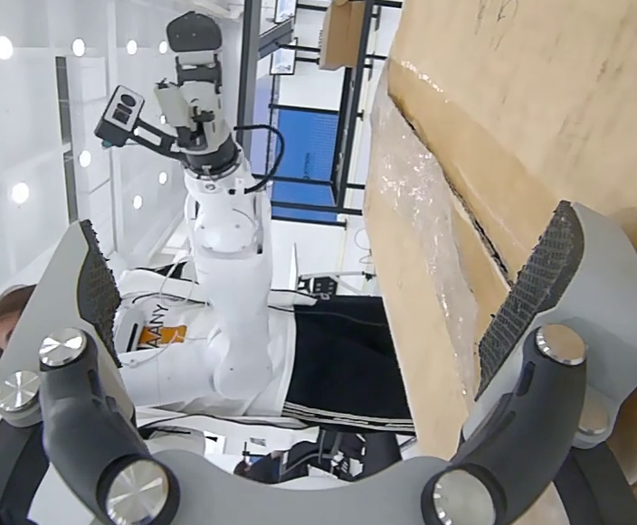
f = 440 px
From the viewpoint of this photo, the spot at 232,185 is 49.7 centimeters away.
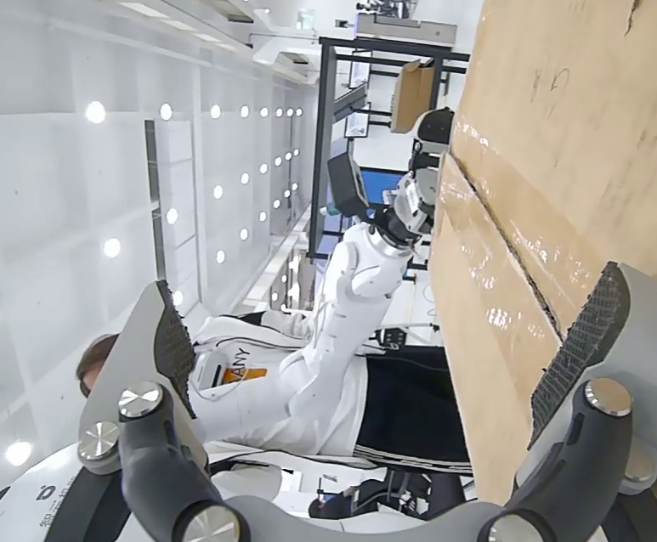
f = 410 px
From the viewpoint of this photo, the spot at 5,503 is 46.9 centimeters away.
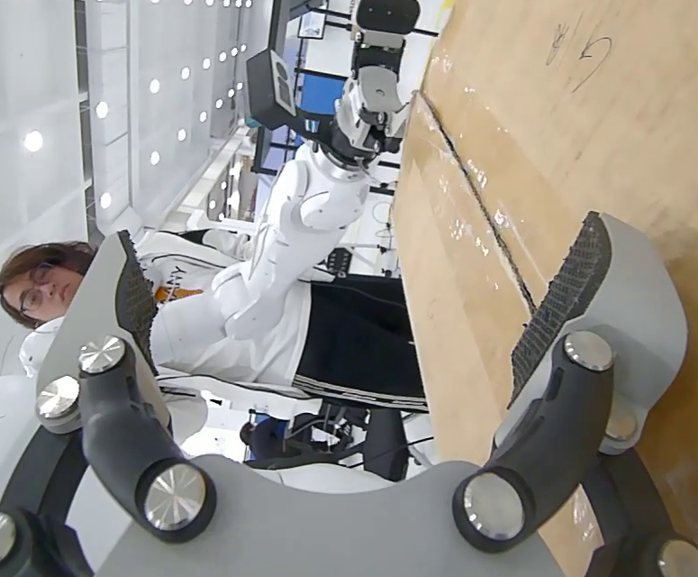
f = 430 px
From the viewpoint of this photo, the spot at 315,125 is 41.5 centimeters away.
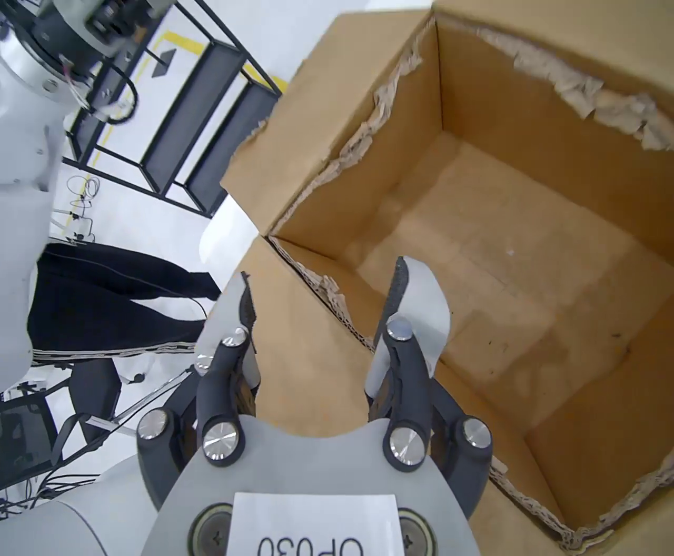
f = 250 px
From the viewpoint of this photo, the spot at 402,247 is 32.3 centimeters away.
